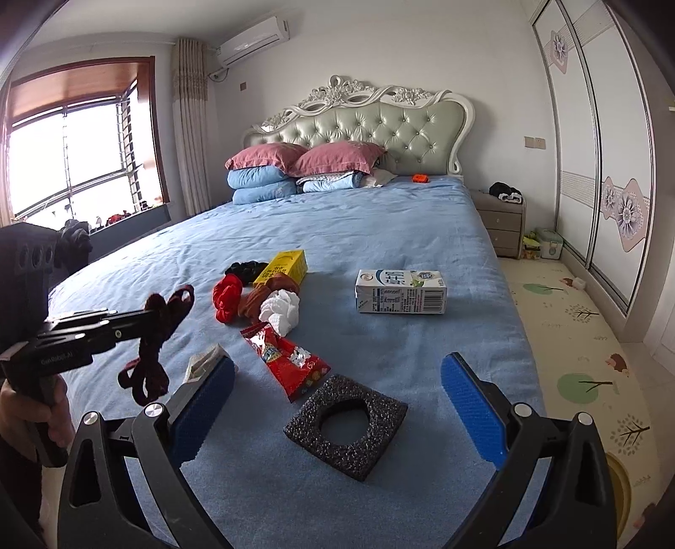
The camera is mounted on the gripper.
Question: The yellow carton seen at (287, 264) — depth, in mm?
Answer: 399 mm

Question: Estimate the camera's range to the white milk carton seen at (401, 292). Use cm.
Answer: 29.6 cm

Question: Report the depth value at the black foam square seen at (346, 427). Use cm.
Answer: 17.5 cm

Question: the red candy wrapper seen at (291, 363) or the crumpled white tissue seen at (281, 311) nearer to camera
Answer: The red candy wrapper

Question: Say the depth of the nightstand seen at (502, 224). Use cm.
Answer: 146.7 cm

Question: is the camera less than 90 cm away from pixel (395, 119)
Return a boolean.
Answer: False

